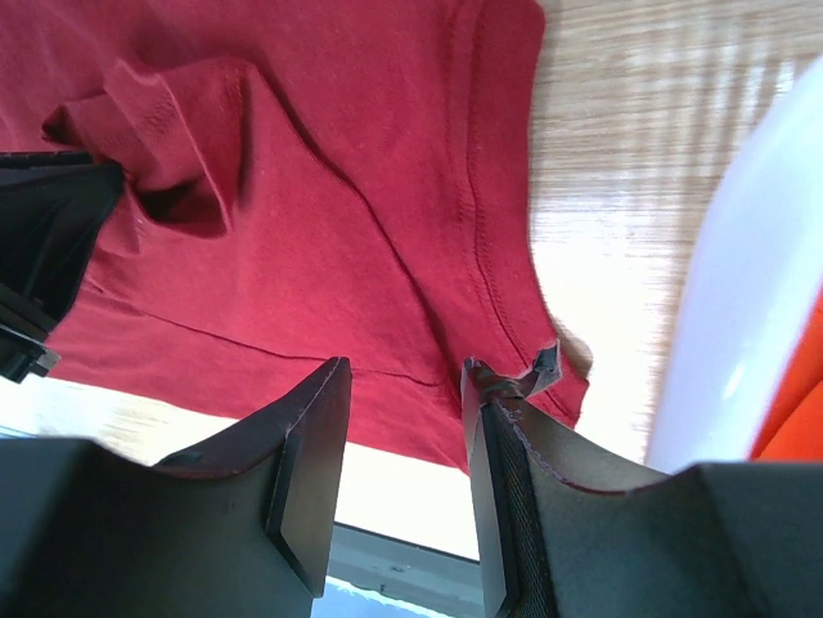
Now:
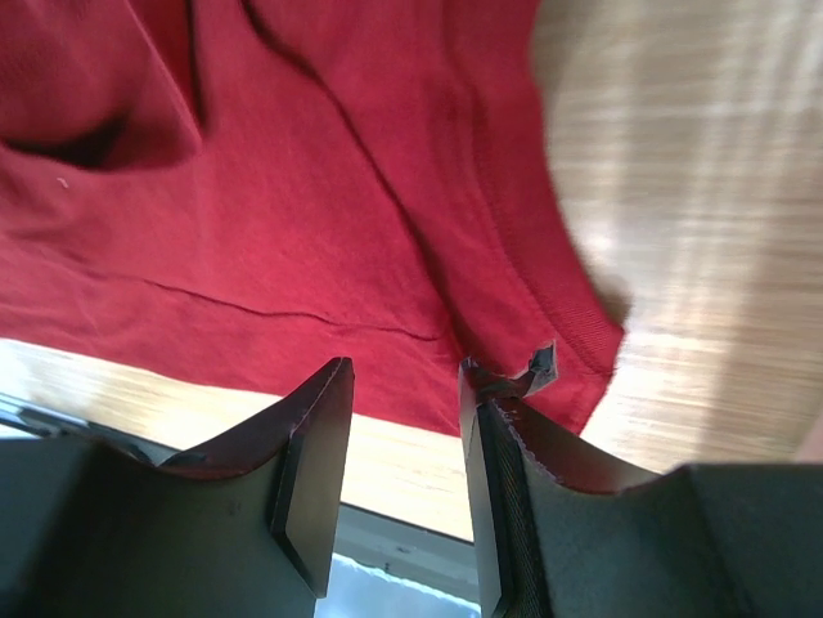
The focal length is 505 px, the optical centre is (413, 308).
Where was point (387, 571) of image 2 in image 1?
[382, 592]
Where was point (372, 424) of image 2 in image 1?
[373, 454]
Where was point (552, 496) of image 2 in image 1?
on the gripper
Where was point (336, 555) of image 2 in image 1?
[331, 577]
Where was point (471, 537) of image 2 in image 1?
[460, 556]
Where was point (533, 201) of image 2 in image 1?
[517, 282]
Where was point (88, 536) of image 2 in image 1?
on the gripper
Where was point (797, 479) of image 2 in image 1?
on the gripper
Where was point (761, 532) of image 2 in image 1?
on the gripper
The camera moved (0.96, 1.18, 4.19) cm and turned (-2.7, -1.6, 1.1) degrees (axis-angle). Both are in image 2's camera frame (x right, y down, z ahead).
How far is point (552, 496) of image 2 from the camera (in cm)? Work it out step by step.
Same point in image 1: it moves with the camera, so can't triangulate
Depth by eye: about 5.5 cm
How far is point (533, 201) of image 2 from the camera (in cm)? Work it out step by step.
Same point in image 1: (517, 282)
Lens distortion: small
Corrected for the turn = (517, 282) rotated by (2.7, 1.6, -1.1) degrees = (531, 256)
Shift in y = 256 - 201 = 55 px
Pixels from centre = 256 - 308 = -52 px
Depth = (focal length * move down - pixels from centre * move ahead) / shift = (505 * 1.18 - (-52) * 4.19) / 55 = (595.9 - (-217.88)) / 55 = 813.78 / 55 = 14.8 cm
